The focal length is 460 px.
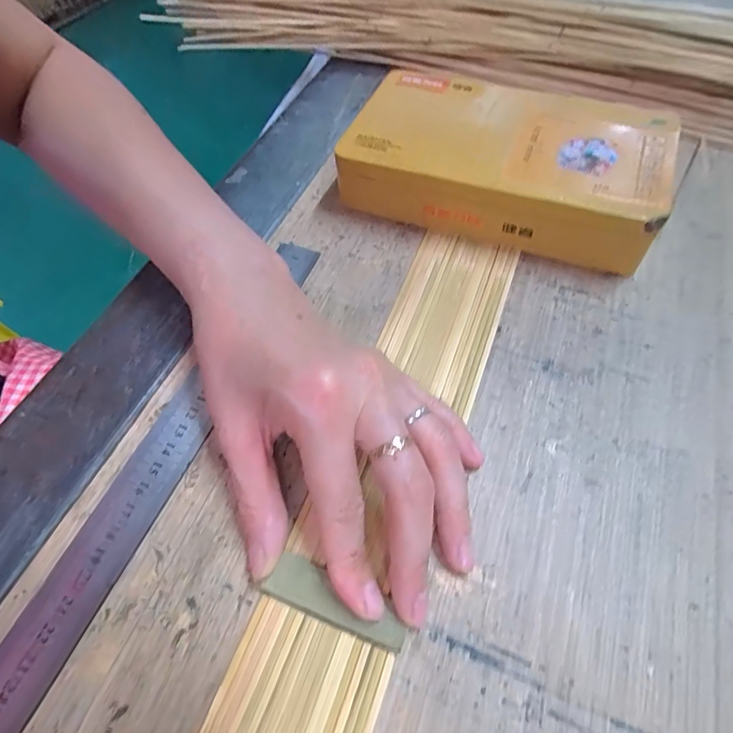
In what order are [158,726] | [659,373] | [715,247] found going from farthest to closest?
[715,247]
[659,373]
[158,726]

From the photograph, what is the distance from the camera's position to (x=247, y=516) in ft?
0.592

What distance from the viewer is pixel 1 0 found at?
26.0cm

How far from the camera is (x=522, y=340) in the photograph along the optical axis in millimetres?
238

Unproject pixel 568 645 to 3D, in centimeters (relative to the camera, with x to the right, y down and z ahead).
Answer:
(7.3, 10.0, 16.7)

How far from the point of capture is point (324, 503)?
0.166 metres

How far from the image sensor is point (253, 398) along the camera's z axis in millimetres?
179

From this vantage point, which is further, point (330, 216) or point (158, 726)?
point (330, 216)

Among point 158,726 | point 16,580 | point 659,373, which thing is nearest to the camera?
point 158,726

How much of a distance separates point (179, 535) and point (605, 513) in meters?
0.178

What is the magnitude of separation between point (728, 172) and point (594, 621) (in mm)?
298

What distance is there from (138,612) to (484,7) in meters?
0.438

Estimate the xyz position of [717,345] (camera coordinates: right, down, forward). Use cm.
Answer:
(17.3, -1.0, 22.9)

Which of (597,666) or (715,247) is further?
(715,247)

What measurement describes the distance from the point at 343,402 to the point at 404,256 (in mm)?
138

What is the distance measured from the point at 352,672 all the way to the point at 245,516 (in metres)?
0.067

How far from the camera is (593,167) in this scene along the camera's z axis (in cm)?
24.9

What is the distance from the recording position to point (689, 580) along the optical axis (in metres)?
0.177

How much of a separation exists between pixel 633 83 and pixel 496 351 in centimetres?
24.8

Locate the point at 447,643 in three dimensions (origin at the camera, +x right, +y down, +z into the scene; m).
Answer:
(0.030, 0.101, 0.169)

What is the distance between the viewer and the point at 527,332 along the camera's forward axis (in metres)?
0.240

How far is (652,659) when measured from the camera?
163 mm

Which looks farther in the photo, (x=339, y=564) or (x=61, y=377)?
(x=61, y=377)
